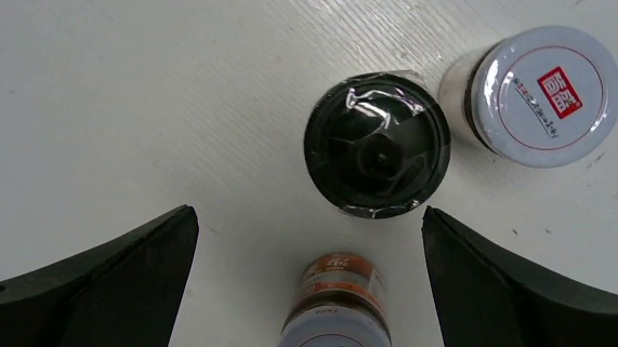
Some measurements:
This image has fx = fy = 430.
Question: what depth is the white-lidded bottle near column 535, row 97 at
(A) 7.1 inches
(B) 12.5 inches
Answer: (A) 7.1 inches

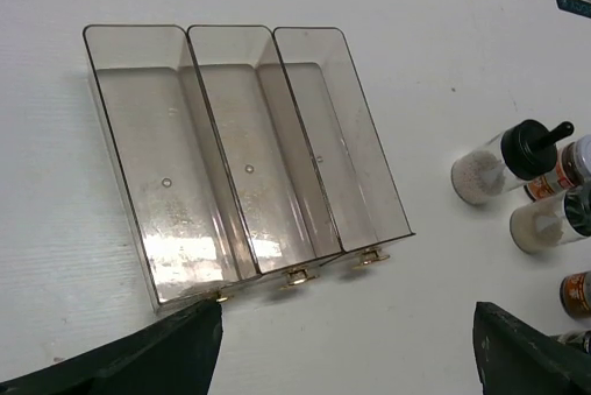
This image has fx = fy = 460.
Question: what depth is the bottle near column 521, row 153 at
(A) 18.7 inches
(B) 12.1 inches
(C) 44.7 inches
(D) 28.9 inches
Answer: (A) 18.7 inches

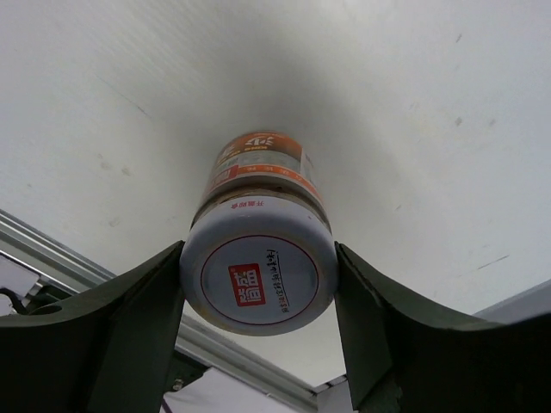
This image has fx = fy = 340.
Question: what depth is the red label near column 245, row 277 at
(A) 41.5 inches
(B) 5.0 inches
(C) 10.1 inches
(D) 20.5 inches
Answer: (B) 5.0 inches

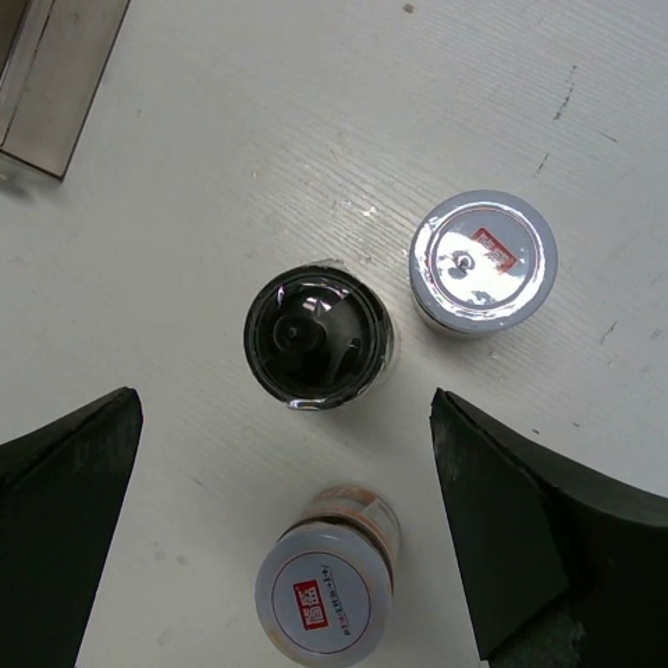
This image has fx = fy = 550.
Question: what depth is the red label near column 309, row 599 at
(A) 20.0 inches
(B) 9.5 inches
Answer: (B) 9.5 inches

